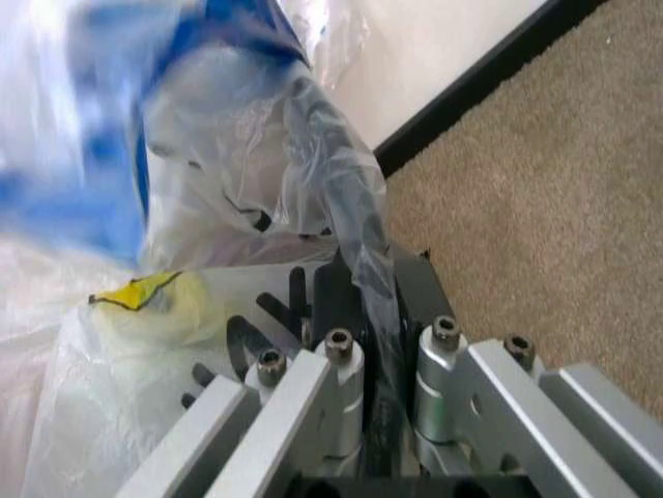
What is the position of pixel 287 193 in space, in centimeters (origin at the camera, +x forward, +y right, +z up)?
(13.2, -1.6, 1.7)

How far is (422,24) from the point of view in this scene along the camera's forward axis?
0.40 m

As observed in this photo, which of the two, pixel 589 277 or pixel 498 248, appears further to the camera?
pixel 498 248

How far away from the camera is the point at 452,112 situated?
48.5 cm

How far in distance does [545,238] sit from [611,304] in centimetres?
8.0

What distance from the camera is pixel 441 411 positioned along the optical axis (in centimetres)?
8.4

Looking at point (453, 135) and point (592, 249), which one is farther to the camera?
point (453, 135)

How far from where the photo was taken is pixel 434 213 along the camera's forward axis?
1.565ft

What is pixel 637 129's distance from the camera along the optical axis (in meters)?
0.36

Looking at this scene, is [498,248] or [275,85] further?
[498,248]

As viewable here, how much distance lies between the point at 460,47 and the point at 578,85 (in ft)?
0.48

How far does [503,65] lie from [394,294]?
46.3 cm

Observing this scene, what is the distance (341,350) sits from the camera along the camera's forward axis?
8.2cm

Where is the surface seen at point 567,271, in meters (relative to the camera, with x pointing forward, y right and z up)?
(0.361, 0.259, -0.015)

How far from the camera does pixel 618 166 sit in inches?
14.25

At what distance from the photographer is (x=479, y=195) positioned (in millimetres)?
446

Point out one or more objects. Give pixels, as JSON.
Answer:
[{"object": "twisted strand", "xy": [357, 229]}]

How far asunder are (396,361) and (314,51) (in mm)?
325
